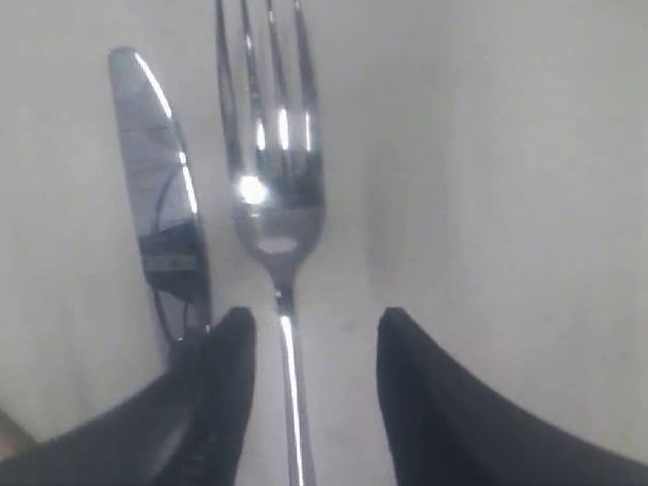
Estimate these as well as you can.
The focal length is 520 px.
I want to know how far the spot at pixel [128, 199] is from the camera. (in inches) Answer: about 5.6 in
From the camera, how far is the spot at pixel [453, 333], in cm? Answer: about 15.8 cm
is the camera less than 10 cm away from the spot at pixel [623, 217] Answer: no
